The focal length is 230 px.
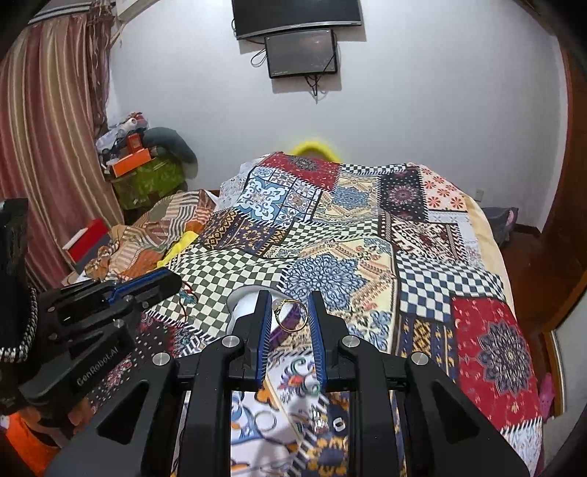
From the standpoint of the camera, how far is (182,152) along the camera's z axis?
4.765 feet

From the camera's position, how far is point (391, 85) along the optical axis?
37.80 inches

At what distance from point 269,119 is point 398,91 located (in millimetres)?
818

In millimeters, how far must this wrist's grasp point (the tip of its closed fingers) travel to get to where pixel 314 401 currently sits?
128

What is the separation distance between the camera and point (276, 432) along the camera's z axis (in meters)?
0.154

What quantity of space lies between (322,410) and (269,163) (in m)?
0.668

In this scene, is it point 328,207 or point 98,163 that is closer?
point 328,207

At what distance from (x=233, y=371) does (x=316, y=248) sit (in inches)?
13.65

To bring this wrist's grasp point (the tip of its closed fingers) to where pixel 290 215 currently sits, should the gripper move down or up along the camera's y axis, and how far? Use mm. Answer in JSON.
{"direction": "up", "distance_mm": 104}

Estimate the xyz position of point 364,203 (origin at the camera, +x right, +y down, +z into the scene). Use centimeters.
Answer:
(22.5, -11.3, 62.1)

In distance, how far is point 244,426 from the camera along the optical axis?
0.160m

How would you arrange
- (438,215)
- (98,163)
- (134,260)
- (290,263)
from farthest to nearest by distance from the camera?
(98,163) > (134,260) > (438,215) > (290,263)

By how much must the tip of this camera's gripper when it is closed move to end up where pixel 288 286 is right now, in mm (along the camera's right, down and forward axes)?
(3, 29, 213)

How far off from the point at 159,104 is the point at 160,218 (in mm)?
1099

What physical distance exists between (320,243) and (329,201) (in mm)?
238

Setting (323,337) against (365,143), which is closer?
(323,337)

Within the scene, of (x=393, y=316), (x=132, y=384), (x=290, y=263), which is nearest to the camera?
(x=132, y=384)

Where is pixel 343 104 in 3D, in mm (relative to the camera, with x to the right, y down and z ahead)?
(336, -808, 1125)

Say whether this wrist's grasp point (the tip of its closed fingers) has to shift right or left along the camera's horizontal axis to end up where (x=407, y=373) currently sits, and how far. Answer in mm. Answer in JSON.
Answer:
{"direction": "right", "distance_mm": 41}

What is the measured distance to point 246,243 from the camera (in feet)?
1.579

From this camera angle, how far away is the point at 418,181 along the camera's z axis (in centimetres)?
60.8

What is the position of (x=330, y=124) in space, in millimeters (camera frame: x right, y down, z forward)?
(270, -713, 1223)

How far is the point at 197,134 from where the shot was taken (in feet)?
4.766

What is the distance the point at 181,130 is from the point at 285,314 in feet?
5.616

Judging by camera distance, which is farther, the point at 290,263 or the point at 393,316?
the point at 290,263

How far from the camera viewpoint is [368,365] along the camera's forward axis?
0.064 meters

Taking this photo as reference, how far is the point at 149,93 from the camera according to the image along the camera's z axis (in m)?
1.288
